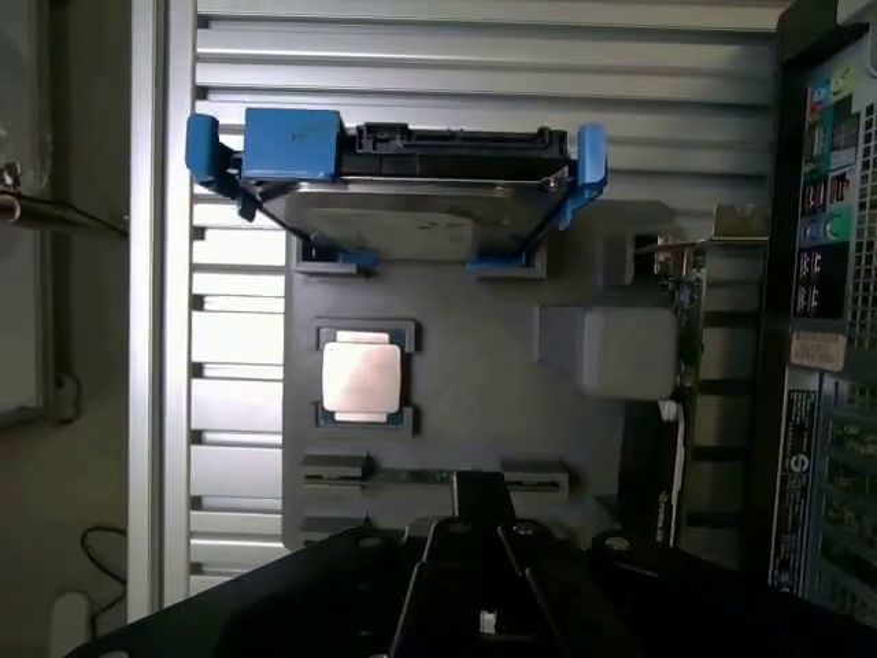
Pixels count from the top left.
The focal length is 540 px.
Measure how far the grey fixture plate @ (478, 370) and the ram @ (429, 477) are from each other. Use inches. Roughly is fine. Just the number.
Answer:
3
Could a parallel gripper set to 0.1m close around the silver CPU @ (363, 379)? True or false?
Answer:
True
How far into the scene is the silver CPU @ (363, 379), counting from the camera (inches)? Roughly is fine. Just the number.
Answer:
11
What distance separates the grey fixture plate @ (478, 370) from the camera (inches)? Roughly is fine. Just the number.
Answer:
12
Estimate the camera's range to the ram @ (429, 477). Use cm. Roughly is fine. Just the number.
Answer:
31
